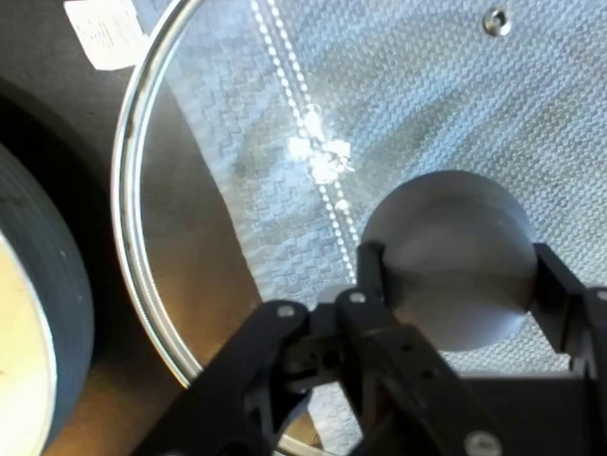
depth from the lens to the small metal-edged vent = 24 cm
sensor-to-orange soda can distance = not in the image
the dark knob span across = 5 cm
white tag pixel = [105, 34]
